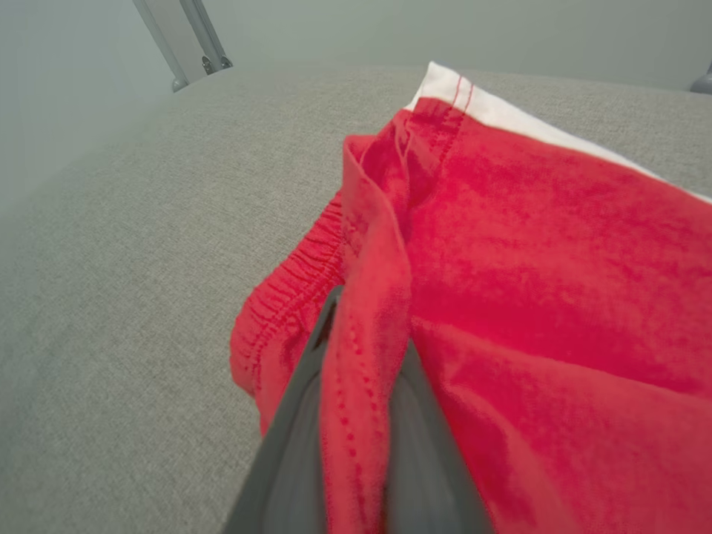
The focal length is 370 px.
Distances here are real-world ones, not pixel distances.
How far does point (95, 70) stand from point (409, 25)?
591 mm

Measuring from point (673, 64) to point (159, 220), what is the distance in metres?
0.627

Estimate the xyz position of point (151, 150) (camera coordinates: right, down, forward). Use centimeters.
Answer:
(-19.2, -10.9, 33.2)

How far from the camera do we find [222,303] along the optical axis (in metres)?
0.189

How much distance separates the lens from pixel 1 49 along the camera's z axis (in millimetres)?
536

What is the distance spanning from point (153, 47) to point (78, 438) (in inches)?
33.54

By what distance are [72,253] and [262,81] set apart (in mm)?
256

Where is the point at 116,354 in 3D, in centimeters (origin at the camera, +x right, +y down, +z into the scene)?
(-12.9, 4.7, 18.9)

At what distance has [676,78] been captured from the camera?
0.465 metres

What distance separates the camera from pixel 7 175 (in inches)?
23.10

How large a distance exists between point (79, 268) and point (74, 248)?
0.093ft

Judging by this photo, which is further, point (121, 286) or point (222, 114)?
point (222, 114)

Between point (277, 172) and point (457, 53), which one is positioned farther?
point (457, 53)

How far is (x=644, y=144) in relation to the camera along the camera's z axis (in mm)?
199

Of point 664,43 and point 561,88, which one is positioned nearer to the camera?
point 561,88

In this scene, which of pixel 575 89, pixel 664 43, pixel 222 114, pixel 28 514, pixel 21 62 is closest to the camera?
pixel 28 514

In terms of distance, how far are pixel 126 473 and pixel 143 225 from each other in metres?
0.165

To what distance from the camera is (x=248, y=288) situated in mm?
191

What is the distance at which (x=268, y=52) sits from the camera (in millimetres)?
794

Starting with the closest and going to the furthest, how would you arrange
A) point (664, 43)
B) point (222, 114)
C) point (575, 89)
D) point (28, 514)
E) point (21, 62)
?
point (28, 514)
point (575, 89)
point (222, 114)
point (664, 43)
point (21, 62)

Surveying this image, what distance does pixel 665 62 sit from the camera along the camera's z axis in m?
0.459

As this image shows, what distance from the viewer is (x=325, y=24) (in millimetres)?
674

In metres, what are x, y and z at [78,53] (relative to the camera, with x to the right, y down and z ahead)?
(-0.512, -0.395, 0.630)
